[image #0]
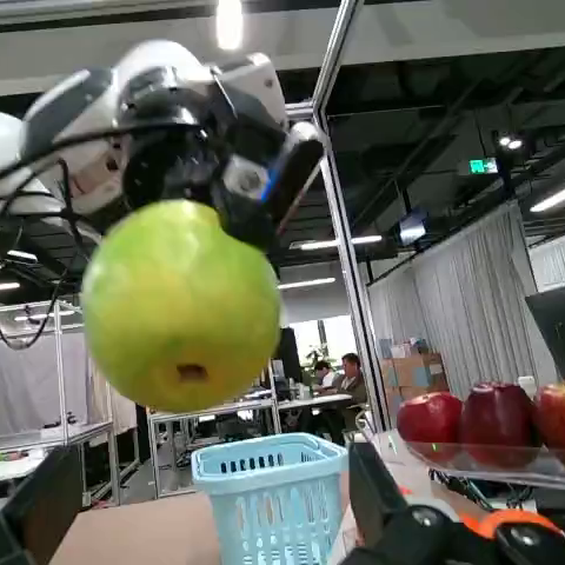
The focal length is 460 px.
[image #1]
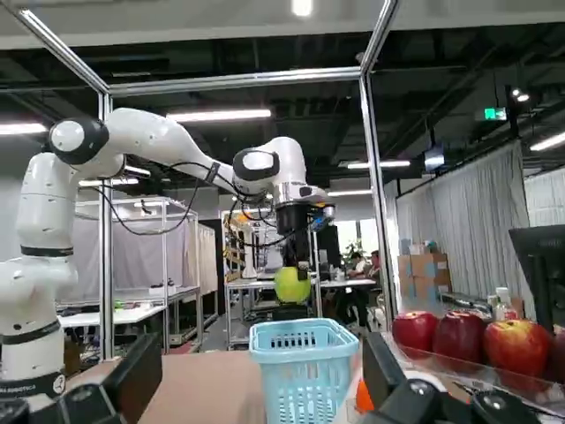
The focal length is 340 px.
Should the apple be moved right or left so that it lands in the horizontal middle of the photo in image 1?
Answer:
Left.
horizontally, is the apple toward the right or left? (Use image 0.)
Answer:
Left.
